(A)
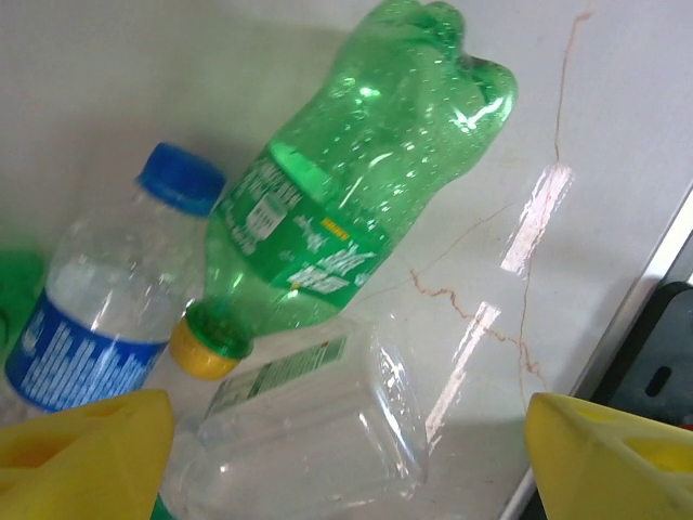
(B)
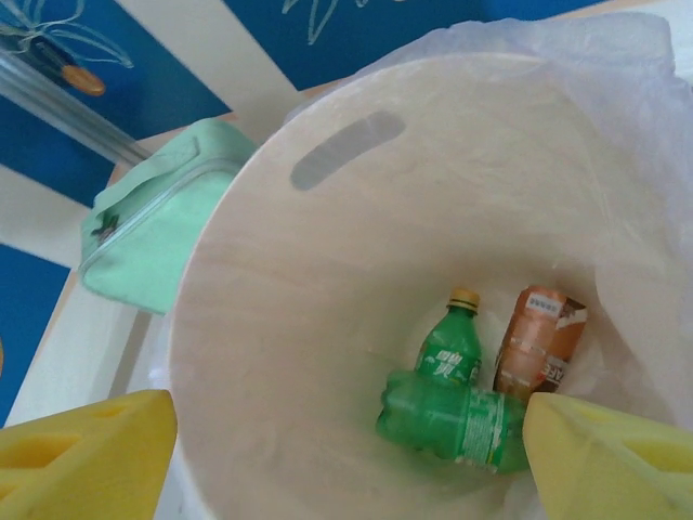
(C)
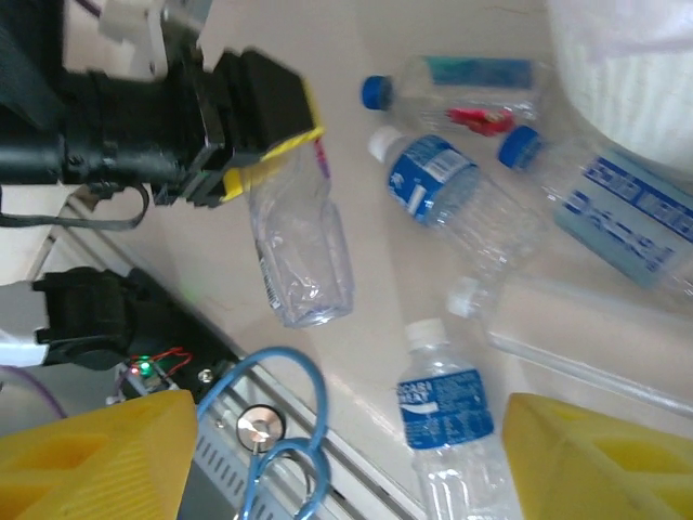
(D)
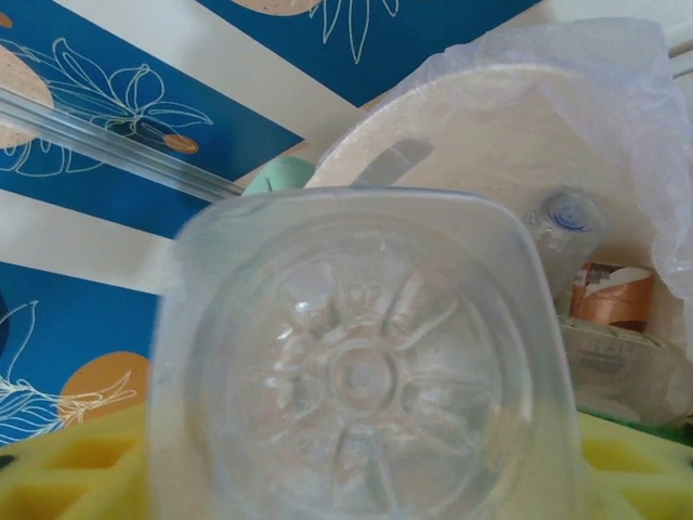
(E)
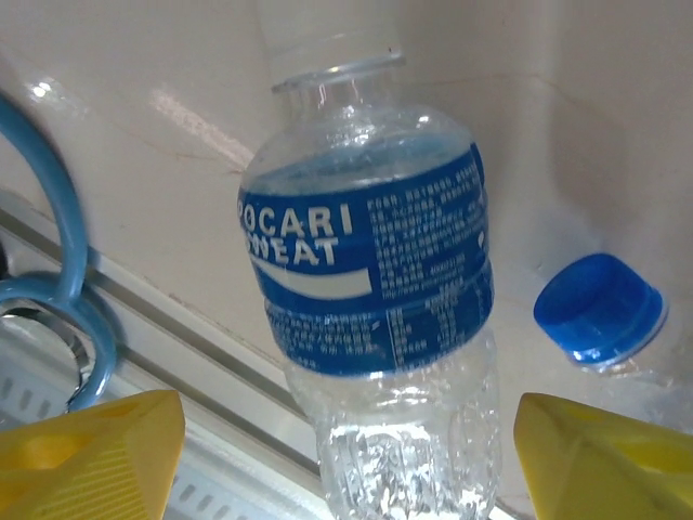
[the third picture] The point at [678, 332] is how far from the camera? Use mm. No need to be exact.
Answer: 270
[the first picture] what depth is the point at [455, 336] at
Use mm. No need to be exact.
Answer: 200
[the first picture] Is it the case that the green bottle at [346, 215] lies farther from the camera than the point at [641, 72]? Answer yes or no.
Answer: no
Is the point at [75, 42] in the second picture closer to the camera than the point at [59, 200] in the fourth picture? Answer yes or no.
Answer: yes
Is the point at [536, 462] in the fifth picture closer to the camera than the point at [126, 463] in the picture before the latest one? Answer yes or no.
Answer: no
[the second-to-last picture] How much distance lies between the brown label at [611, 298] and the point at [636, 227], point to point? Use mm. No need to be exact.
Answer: 77
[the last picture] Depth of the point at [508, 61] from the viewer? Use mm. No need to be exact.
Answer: 121
